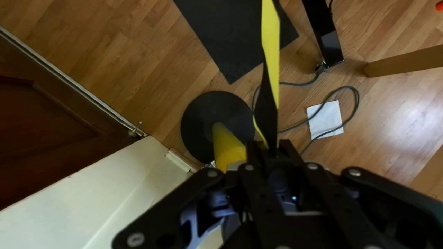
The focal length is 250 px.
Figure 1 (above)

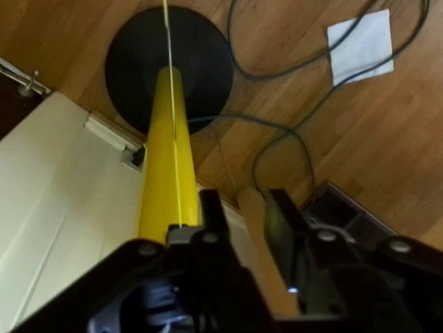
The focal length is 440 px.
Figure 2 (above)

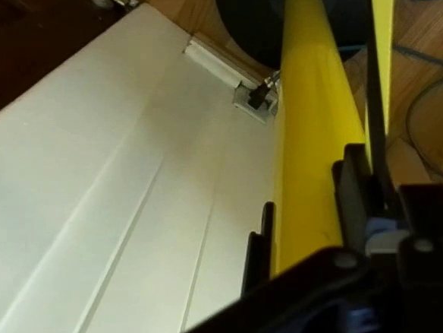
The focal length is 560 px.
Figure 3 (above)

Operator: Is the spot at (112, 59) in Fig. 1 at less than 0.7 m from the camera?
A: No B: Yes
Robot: A
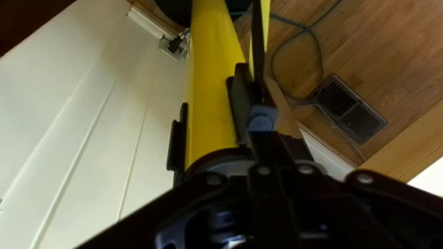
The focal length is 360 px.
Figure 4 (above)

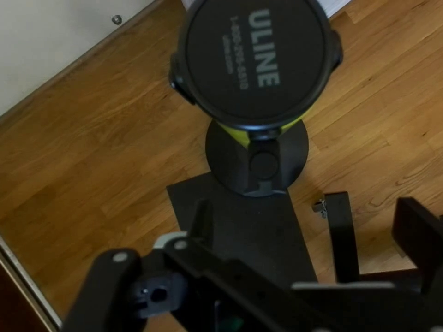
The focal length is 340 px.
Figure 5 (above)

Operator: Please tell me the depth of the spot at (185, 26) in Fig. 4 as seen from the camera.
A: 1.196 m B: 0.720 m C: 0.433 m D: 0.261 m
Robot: A
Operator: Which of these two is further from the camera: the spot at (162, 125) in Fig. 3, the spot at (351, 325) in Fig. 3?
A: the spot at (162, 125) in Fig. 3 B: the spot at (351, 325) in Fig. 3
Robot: A
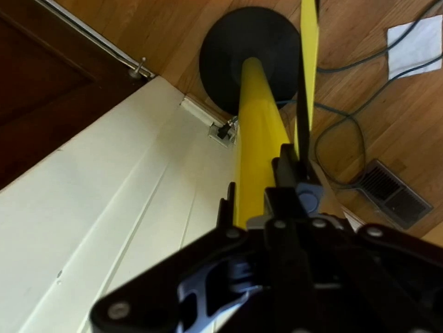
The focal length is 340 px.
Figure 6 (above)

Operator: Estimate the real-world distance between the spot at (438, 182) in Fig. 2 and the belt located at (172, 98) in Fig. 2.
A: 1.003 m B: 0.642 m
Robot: A
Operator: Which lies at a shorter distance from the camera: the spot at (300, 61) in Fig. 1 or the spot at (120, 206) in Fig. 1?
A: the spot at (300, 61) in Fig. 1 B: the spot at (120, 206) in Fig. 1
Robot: B
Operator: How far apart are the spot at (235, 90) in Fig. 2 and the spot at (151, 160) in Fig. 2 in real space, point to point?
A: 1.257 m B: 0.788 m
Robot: B
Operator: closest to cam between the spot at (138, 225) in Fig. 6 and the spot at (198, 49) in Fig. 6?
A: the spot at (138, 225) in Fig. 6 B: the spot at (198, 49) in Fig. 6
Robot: A
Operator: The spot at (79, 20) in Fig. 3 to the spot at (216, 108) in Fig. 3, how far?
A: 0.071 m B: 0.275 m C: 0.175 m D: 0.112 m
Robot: B
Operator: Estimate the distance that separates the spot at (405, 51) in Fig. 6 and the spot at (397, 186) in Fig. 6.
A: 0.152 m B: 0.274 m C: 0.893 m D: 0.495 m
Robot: D
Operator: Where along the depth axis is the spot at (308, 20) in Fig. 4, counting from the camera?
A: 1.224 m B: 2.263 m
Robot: A
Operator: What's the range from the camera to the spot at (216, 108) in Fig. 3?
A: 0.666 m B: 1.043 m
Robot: B
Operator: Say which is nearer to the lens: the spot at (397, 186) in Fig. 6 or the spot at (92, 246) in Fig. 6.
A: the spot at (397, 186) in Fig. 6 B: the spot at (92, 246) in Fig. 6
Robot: B
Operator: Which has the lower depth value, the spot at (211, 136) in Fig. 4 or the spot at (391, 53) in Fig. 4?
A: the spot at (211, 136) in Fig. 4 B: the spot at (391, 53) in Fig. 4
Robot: A
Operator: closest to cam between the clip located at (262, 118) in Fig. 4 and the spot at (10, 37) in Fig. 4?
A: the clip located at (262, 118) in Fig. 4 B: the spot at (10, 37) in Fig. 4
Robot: A
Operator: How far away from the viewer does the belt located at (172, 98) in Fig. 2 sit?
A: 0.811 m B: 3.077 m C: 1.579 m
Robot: A
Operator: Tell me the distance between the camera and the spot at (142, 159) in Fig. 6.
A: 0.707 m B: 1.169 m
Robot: A
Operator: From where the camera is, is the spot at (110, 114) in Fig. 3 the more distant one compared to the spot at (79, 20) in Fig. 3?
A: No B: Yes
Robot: A
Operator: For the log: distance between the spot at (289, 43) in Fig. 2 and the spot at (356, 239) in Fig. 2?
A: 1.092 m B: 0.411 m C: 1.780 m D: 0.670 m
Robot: D
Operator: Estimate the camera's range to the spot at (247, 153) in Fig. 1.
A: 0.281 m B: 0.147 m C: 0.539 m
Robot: B
